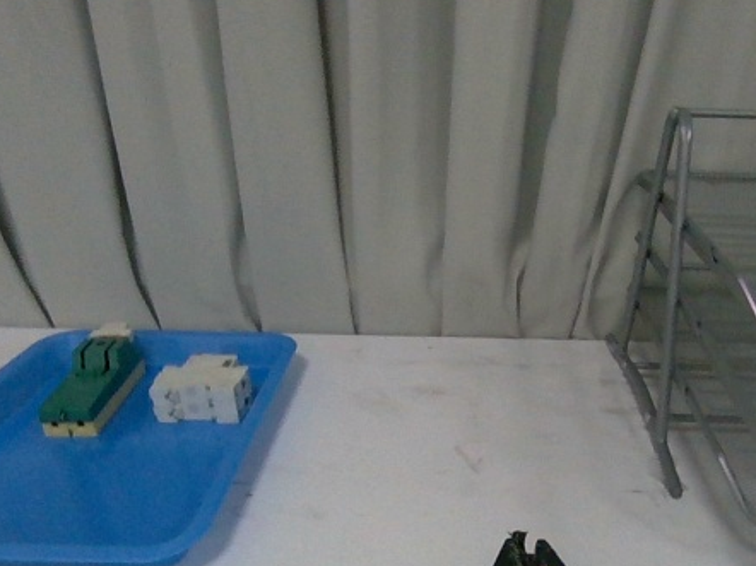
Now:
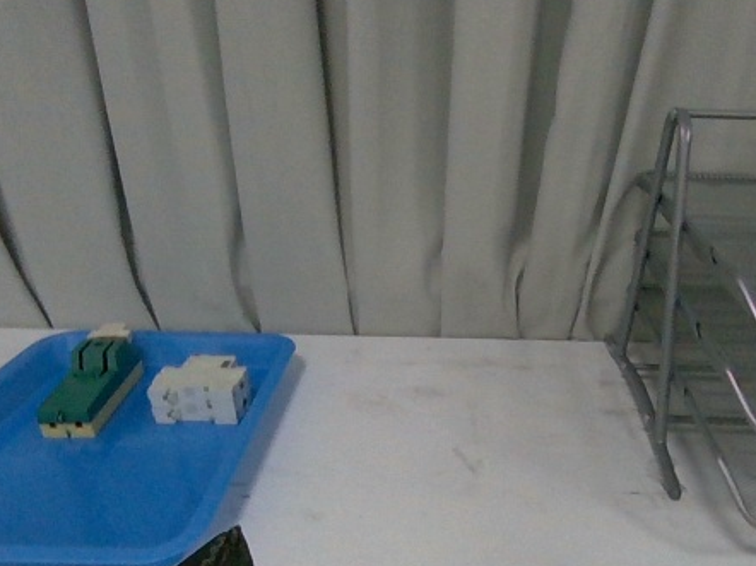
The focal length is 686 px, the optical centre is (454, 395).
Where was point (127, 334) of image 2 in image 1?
[128, 333]
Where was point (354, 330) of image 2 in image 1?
[356, 330]
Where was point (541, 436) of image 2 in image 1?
[542, 435]
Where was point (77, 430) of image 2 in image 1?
[79, 429]
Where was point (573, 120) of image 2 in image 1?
[574, 119]
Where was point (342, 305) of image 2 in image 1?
[343, 304]
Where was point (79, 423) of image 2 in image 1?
[81, 422]
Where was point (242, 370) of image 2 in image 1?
[243, 369]
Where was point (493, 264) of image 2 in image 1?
[494, 263]
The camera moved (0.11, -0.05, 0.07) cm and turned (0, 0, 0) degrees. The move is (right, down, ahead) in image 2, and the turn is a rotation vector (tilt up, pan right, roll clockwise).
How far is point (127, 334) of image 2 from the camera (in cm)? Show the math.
In image 1: (128, 333)
Lens distortion: small
With the camera's turn undone = (128, 333) rotated by (0, 0, 0) degrees = (128, 333)
Parallax in x = 128 - 127 = 1 px, too small to triangulate
Depth by eye: about 65.2 cm
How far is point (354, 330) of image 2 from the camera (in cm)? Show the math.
In image 1: (356, 330)
Lens distortion: small
With the camera's turn undone = (356, 330) rotated by (0, 0, 0) degrees = (356, 330)
Parallax in x = 356 - 354 = 2 px, too small to triangulate
Depth by eye: about 76.9 cm
